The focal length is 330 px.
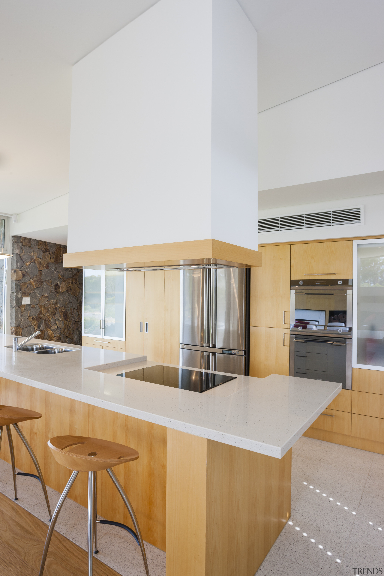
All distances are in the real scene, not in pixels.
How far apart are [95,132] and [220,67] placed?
2.93ft

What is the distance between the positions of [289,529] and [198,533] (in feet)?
3.32

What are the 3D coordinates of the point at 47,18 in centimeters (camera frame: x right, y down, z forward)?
(-79, -147, 181)

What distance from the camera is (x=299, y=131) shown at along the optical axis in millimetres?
2561

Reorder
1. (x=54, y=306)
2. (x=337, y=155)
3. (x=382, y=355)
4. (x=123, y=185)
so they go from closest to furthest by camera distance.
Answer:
(x=123, y=185) < (x=337, y=155) < (x=382, y=355) < (x=54, y=306)

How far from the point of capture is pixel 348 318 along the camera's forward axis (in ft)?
10.2

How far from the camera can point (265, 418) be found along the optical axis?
1.30m

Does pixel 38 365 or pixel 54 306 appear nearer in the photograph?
pixel 38 365

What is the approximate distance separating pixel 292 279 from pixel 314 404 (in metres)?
2.08

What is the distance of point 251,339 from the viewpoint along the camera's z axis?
365 centimetres

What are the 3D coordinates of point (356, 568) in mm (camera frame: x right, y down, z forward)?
(830, 1415, 1683)

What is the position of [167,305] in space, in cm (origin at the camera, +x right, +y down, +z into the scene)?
(-31, 21, 421)

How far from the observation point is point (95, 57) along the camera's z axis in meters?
2.13

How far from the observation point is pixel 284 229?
11.2 ft

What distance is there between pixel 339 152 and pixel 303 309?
152cm

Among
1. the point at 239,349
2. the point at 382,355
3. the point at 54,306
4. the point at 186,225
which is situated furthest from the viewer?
the point at 54,306

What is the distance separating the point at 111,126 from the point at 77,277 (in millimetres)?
5007

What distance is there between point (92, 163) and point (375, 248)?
2483mm

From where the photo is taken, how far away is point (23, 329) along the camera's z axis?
5602 mm

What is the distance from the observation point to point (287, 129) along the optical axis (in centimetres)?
262

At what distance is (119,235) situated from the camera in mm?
1980

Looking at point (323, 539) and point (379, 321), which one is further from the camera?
point (379, 321)

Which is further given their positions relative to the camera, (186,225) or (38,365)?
(38,365)
